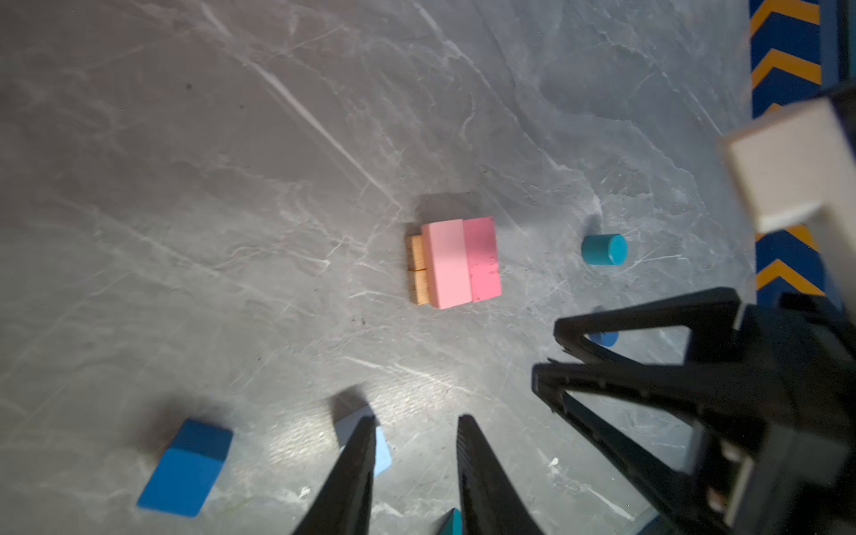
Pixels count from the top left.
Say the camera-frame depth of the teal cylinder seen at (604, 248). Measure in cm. Estimated at 29.9 cm.
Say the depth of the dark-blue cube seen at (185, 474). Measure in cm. Estimated at 16.0 cm.
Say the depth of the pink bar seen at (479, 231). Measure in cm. Estimated at 23.4 cm.
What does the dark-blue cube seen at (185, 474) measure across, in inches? Looks like 1.2 in.
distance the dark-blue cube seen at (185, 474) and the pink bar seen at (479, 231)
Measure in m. Just about 0.228 m.
